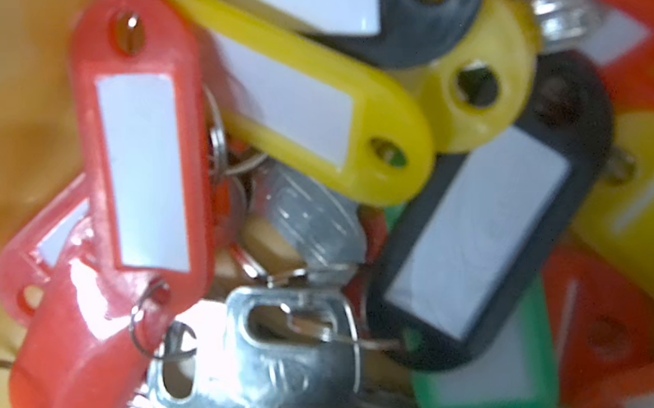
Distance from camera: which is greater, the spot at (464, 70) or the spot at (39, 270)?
the spot at (39, 270)
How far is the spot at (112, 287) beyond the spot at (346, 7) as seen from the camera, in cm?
2.3 cm
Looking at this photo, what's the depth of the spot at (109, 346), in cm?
9.7 cm
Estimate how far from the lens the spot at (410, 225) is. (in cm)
8.2 cm
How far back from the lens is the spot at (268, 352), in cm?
9.4 cm
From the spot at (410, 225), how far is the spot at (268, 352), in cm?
3.2 cm
